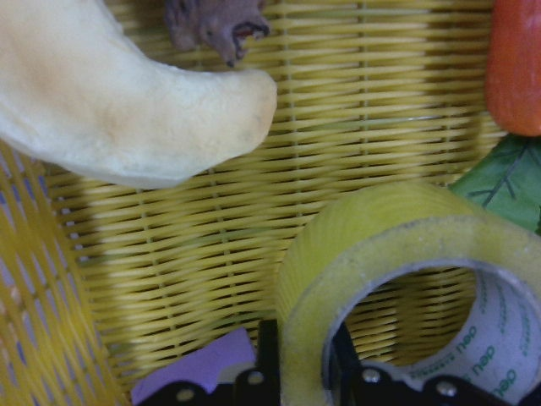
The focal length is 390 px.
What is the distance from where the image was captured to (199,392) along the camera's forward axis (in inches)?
4.17

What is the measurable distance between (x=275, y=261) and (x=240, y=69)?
8.9 centimetres

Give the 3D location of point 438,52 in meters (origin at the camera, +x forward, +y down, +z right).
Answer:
(0.171, -0.067, 0.073)

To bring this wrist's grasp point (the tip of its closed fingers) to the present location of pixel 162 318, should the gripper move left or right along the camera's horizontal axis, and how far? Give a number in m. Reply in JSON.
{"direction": "left", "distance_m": 0.064}

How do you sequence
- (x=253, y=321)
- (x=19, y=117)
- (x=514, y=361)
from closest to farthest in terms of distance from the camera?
(x=19, y=117)
(x=514, y=361)
(x=253, y=321)

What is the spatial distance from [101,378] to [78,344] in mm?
24

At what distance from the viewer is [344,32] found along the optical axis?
0.160m

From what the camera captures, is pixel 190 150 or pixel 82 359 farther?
pixel 82 359

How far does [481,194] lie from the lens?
17.4cm

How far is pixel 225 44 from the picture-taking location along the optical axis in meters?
0.127

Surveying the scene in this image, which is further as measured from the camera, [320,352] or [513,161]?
[513,161]

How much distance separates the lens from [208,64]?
0.504 feet

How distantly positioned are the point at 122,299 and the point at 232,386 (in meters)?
0.083

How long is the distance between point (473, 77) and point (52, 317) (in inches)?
8.20

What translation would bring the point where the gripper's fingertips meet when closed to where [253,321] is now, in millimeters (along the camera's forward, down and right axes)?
(39, 2, -22)

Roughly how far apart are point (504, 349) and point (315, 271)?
0.304 feet

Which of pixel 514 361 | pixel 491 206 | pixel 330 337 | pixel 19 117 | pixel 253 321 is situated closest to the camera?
pixel 19 117

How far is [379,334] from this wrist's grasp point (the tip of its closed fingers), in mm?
75

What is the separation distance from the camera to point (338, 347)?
135 mm

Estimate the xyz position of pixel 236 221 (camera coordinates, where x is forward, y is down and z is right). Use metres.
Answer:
(0.180, 0.008, -0.016)

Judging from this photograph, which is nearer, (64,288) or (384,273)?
(384,273)

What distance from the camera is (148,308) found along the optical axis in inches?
7.22

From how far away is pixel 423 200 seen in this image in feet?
0.432

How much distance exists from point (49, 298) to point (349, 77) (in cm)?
15.3

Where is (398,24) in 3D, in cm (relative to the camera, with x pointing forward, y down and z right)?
(16.3, -7.5, 5.3)

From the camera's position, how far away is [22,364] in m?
0.143

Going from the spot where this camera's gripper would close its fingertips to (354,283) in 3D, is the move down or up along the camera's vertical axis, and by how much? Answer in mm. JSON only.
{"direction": "up", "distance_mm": 33}
